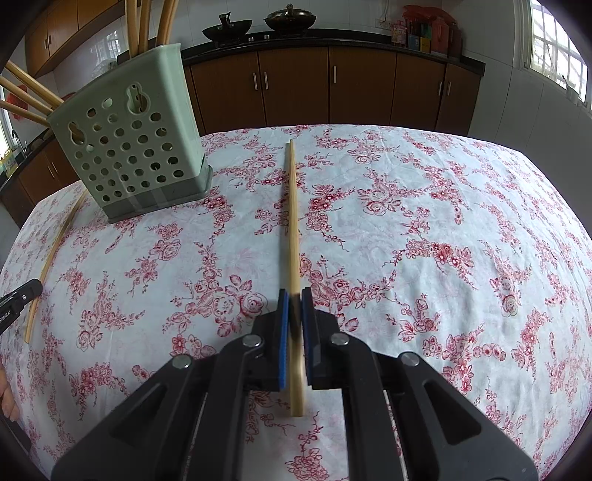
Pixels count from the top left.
Q: Depth of the spot at pixel <270, 342> from the viewer?
A. 0.076 m B. 0.133 m
A: A
Q: Let me know the depth of the spot at pixel <202, 84>.
A. 0.969 m B. 0.629 m
A: A
Q: From this vantage point, how far off is the spot at pixel <175, 119>?
A. 0.138 m B. 0.083 m C. 0.050 m
A: A
